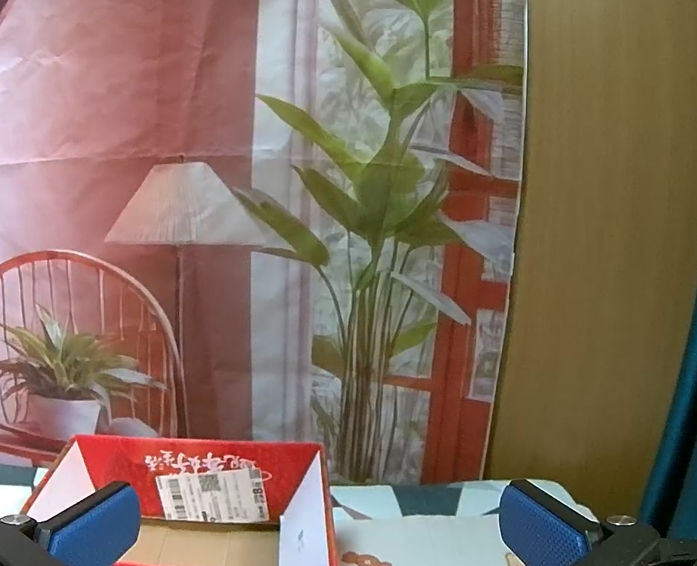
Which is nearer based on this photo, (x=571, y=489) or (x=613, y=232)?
(x=613, y=232)

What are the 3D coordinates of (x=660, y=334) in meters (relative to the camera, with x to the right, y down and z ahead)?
(0.485, 0.066, 0.766)

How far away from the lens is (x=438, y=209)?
32.77 inches

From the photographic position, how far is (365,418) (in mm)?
923

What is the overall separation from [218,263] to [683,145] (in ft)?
2.37

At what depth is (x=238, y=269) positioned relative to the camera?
847 mm

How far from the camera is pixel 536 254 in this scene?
0.84 meters

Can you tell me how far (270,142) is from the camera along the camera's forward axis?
0.79m

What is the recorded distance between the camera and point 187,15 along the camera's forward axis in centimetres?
73.6

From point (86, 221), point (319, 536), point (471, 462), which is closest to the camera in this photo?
point (319, 536)

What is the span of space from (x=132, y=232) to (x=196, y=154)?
15.8 cm

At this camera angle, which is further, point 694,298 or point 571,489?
point 571,489

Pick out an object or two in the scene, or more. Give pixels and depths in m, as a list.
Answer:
- wooden panel (599, 170): 0.758 m

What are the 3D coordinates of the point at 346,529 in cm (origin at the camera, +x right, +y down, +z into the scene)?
(-0.1, 32.8, 69.4)

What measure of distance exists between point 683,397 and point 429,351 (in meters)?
0.42

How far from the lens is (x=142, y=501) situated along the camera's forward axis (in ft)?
2.12

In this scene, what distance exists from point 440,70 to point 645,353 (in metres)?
0.53

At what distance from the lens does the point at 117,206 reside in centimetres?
81.0
